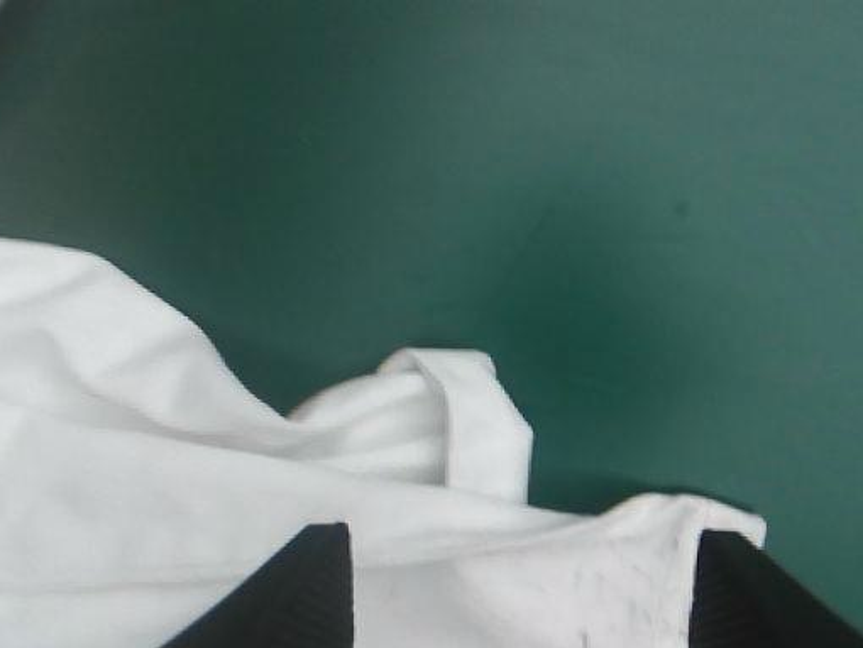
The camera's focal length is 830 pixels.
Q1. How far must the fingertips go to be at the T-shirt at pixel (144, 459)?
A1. Approximately 15.3 cm

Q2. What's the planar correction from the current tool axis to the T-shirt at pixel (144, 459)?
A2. Left by 10.4 cm / down by 3.4 cm

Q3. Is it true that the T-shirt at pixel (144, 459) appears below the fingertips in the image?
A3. No

